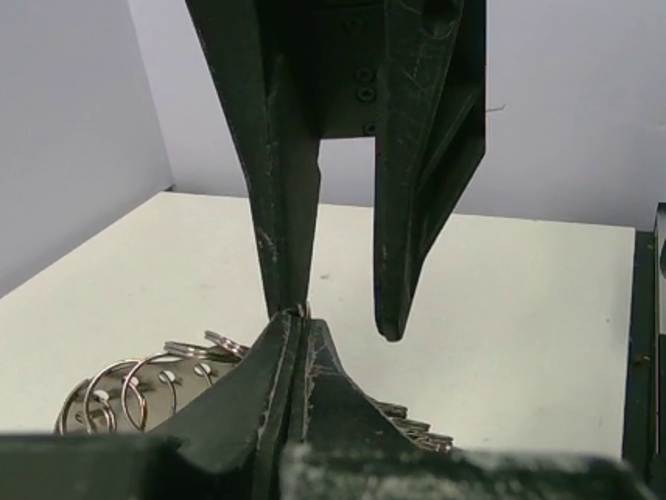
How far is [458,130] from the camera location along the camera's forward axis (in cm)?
18.2

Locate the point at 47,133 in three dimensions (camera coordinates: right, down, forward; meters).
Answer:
(-0.377, -0.154, 0.800)

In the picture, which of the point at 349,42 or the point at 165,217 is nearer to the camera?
the point at 349,42

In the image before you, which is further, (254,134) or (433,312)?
(433,312)

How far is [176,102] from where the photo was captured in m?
0.971

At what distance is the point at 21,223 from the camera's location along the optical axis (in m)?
0.775

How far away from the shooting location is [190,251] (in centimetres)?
79.5

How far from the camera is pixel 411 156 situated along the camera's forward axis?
14.7cm

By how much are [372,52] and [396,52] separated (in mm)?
41

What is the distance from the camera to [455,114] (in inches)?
6.81

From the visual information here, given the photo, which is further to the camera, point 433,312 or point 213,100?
point 213,100

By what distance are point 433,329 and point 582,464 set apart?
56.8 cm

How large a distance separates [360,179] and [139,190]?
35.6cm

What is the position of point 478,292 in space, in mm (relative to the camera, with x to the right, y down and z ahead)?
(151, 44, 637)

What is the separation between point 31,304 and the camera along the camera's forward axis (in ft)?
2.354

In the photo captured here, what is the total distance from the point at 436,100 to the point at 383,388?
1.351 ft

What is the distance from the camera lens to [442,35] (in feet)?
0.457

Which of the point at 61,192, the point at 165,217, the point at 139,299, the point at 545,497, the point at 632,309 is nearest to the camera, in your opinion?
the point at 545,497

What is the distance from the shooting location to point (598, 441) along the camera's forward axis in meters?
0.450

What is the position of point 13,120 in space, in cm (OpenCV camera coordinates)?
(-39.8, -16.1, 75.1)

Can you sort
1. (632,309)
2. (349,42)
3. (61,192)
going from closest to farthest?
(349,42), (632,309), (61,192)

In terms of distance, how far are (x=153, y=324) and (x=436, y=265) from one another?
318 millimetres

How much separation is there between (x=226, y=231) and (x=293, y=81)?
681 mm
